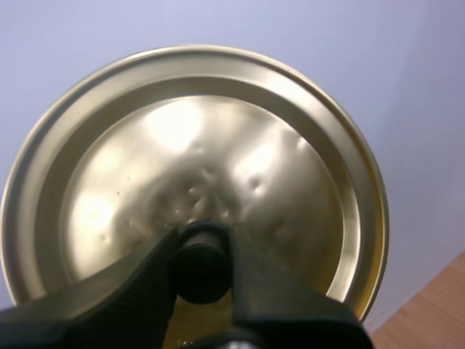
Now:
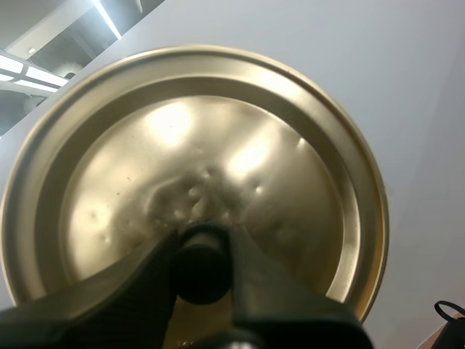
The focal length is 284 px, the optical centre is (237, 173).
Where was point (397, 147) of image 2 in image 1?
[360, 95]
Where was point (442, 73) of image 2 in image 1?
[414, 11]
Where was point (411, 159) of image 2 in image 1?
[374, 111]
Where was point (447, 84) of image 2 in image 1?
[418, 26]
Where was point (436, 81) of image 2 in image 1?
[406, 20]
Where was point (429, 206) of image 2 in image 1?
[390, 167]
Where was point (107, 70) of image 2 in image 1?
moved
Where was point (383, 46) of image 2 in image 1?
out of view
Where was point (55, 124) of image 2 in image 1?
moved
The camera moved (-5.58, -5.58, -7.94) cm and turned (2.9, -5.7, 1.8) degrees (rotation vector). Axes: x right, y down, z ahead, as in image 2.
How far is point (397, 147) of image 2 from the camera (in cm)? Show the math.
Match in image 1: (360, 95)
Lens distortion: small
Corrected for the turn = (360, 95) rotated by (-2.9, 5.7, -1.8) degrees = (391, 102)
Disparity in y = 102 − 147 = -45 px
Pixels from centre = 102 − 173 = -71 px
Depth = (focal length × move down − pixels from centre × move ahead) / disparity = (284 × (-5.58) − (-71) × (-7.94)) / (-45) = (-1584.72 − 563.74) / (-45) = -2148.46 / (-45) = 47.7 cm
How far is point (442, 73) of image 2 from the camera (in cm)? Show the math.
Match in image 1: (414, 11)
Lens distortion: small
Corrected for the turn = (414, 11) rotated by (-2.9, 5.7, -1.8) degrees = (445, 13)
Disparity in y = 13 − 73 = -60 px
Pixels from centre = 13 − 173 = -160 px
Depth = (focal length × move down − pixels from centre × move ahead) / disparity = (284 × (-5.58) − (-160) × (-7.94)) / (-60) = (-1584.72 − 1270.4) / (-60) = -2855.12 / (-60) = 47.6 cm
